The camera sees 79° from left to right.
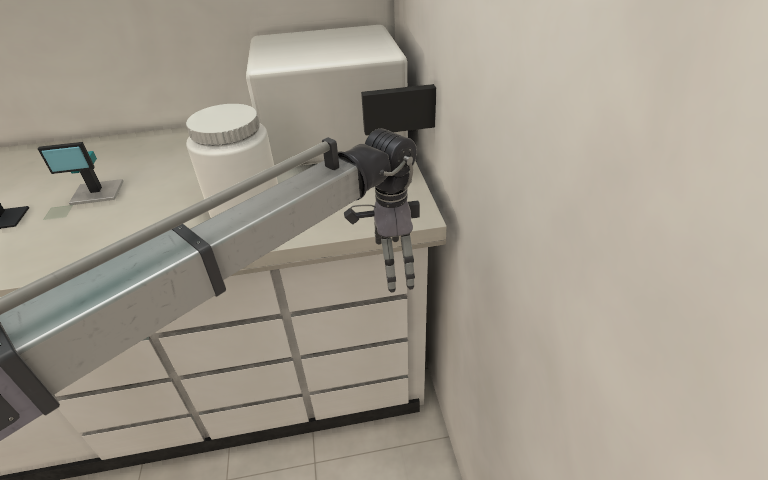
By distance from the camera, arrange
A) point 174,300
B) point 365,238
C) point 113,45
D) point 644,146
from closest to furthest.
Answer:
1. point 644,146
2. point 174,300
3. point 365,238
4. point 113,45

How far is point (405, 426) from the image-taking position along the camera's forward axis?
171.8 centimetres

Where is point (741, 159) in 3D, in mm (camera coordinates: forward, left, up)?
(364, -277, 62)

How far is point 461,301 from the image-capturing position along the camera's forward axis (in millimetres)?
1249

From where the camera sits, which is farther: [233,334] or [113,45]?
[113,45]

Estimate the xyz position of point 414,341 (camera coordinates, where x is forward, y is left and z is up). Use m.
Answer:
(1.521, -0.099, -0.329)

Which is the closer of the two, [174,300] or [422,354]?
[174,300]

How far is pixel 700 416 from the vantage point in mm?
446

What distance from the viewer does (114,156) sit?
1.527 meters

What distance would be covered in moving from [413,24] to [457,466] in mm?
1419

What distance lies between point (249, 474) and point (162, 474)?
11.93 inches

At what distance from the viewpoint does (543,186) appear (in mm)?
695

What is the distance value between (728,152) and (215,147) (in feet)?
3.156

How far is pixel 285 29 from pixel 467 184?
0.910m

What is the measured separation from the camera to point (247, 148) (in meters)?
1.078

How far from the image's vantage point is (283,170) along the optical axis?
64.4cm

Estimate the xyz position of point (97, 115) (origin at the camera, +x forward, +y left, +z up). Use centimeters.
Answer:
(160.6, 98.0, 42.6)

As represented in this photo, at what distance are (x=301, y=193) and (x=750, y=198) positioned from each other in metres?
0.505

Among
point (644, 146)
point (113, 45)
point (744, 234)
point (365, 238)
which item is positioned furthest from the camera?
point (113, 45)

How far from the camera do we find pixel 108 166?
4.843ft

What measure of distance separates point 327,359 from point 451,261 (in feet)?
1.697

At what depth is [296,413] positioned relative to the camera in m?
1.629

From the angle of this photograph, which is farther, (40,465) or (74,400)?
(40,465)
